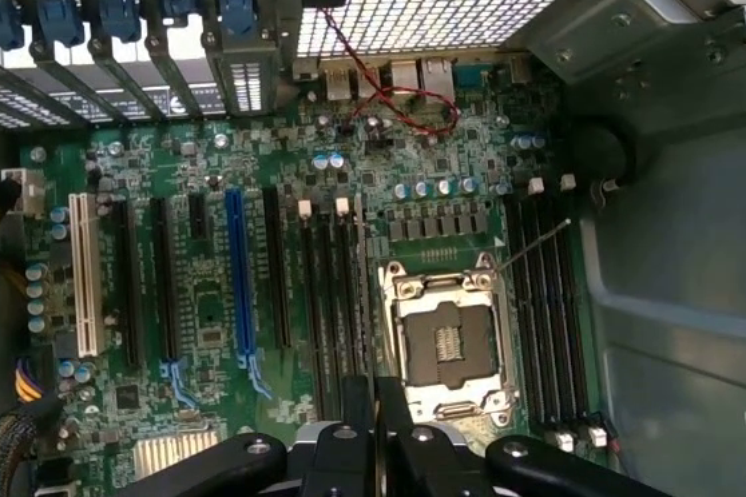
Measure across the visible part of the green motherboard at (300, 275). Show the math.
Real size ≈ 29.3 cm
Edge pixels: (39, 323), (546, 232)
Apparent size = √((546 - 39)² + (323 - 232)²) = 515 px
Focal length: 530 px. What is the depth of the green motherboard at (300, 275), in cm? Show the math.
Distance from the camera = focal length · real size / apparent size = 530 · 29.3 / 515 = 30.2 cm
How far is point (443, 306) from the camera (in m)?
0.31
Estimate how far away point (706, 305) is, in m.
0.24
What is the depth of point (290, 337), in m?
0.30
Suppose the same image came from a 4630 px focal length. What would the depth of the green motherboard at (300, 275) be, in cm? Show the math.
Distance from the camera = focal length · real size / apparent size = 4630 · 29.3 / 515 = 263.4 cm
